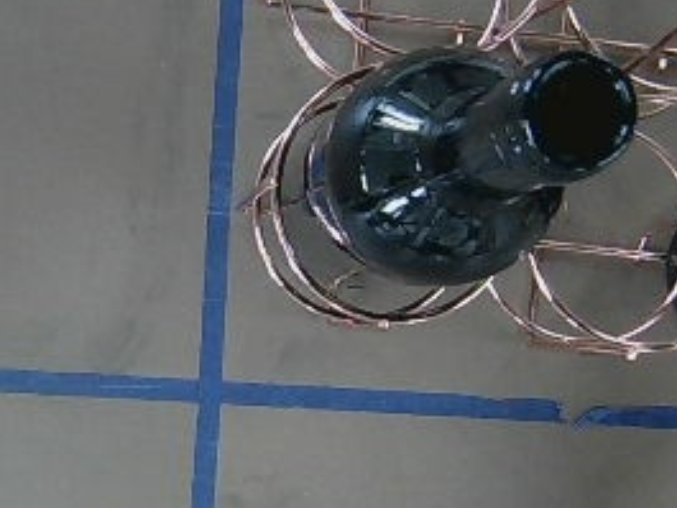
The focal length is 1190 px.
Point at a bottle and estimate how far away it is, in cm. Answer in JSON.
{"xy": [453, 154], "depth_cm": 30.9}
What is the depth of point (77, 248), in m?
0.51
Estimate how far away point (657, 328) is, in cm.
51.7
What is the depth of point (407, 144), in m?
0.33
